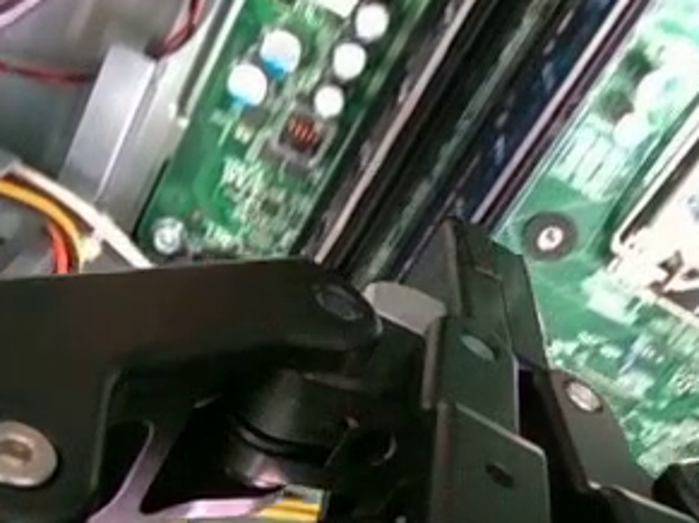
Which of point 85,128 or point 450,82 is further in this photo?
point 85,128

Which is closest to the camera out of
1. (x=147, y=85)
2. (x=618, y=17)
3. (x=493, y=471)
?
(x=493, y=471)

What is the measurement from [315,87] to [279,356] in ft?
0.31

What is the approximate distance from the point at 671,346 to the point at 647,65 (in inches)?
2.67

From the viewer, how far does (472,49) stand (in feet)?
0.62

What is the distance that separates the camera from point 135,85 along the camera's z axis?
8.31 inches

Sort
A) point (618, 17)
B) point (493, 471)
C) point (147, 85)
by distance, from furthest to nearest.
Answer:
point (147, 85)
point (618, 17)
point (493, 471)

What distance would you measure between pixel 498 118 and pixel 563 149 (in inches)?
0.65

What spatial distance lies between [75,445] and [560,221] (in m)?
0.15

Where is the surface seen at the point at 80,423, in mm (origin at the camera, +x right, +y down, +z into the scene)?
(-23, 14, 80)

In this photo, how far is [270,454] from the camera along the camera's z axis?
112 mm

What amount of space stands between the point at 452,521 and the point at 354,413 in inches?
1.29

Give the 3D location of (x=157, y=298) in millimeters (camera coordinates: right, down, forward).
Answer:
(-20, 4, 103)

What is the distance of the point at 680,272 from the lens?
0.21 m

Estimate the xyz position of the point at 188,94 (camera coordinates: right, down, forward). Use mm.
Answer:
(-35, -36, 214)

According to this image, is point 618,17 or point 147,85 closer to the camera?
point 618,17

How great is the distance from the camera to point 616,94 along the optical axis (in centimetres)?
19.5

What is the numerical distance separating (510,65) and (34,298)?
124 mm

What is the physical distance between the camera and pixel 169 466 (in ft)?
0.36

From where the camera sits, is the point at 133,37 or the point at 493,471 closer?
the point at 493,471

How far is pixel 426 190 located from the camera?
0.20 meters

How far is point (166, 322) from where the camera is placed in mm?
100

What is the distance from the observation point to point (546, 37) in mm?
188
